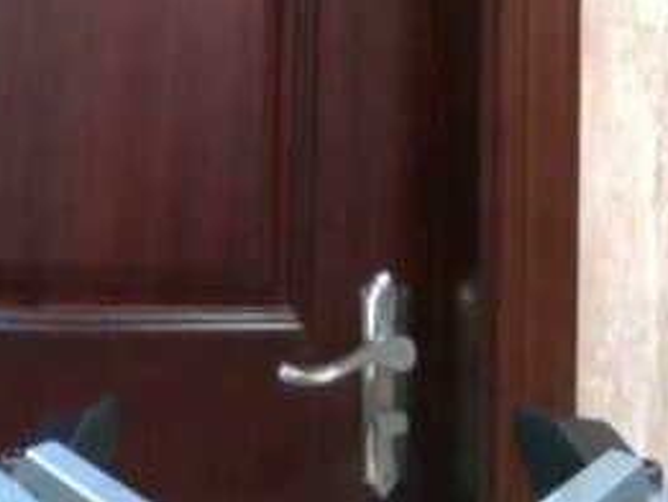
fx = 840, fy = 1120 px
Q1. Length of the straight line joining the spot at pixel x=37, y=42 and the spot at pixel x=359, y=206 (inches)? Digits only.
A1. 11.6

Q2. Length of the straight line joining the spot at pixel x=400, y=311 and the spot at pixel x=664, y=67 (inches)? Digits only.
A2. 10.5

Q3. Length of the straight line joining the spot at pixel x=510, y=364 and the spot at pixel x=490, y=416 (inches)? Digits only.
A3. 1.3

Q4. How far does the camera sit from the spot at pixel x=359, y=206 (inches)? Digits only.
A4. 29.1

